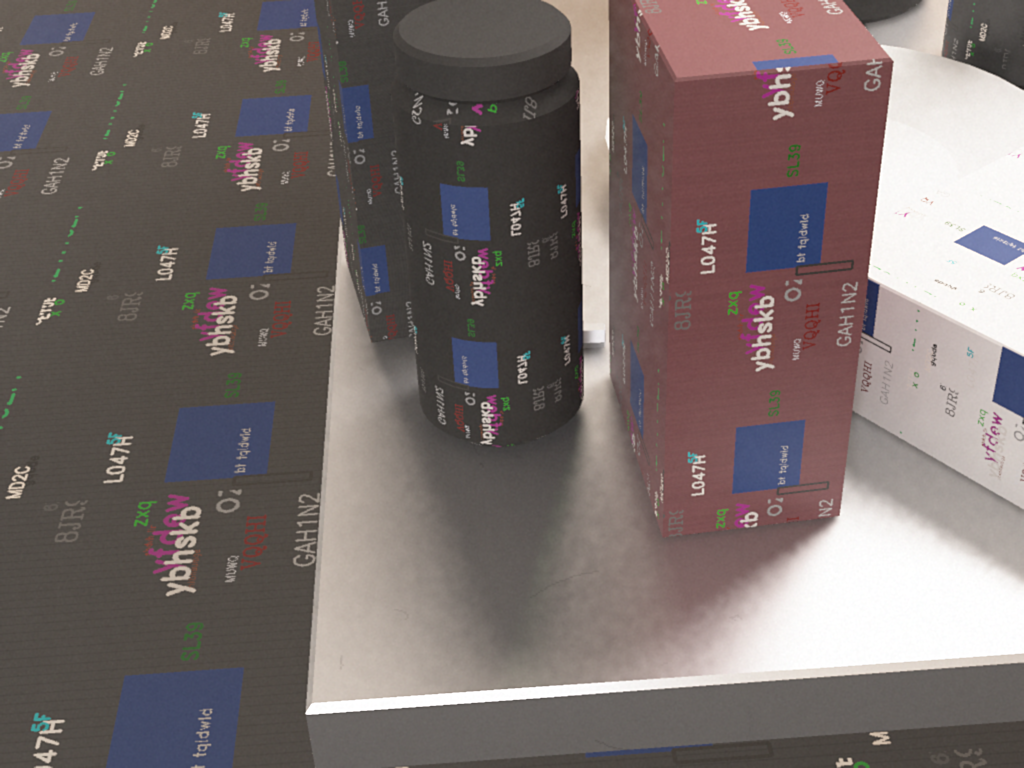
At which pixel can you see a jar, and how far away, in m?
(492,215), 0.466 m

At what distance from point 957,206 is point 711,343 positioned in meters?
0.151

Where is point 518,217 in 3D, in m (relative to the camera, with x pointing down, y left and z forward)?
(-0.053, -0.002, 0.468)

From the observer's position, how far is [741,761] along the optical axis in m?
1.178

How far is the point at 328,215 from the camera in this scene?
1.920m

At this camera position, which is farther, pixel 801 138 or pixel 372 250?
pixel 372 250

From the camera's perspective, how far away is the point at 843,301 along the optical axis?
439 millimetres

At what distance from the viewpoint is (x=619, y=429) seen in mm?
534

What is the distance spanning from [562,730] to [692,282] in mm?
139

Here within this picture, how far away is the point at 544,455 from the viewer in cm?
52.3

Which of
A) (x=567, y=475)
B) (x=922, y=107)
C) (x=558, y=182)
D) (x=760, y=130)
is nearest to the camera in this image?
(x=760, y=130)

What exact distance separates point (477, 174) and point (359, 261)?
0.125 metres

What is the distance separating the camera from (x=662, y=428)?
1.520ft

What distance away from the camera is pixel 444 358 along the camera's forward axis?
1.659 ft

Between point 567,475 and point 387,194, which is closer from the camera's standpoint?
point 567,475

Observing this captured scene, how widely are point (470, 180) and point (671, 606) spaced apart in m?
0.146

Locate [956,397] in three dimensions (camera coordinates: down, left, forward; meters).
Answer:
(0.004, -0.148, 0.493)

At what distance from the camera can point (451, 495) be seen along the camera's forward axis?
0.508 metres
